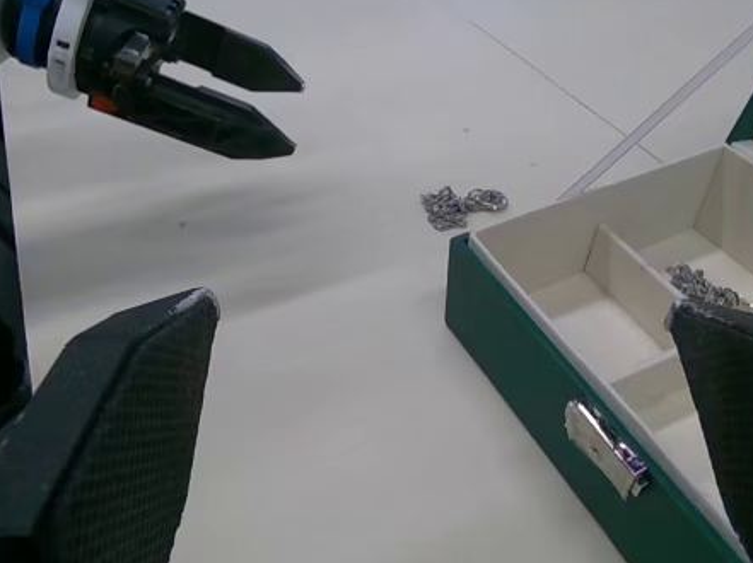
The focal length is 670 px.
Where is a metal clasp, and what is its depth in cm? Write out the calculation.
Location: (608, 449)
Endpoints: (567, 406), (641, 490)
Size in pixels = sqrt((641 - 567)**2 + (490 - 406)**2) = 112 px
True size ~ 3.7 cm
Distance from the camera = focal length * true size / size in pixels = 670 * 3.7 / 112 = 22.1 cm
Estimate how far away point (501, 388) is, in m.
0.30
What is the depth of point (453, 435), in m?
0.29
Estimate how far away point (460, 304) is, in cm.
31.1
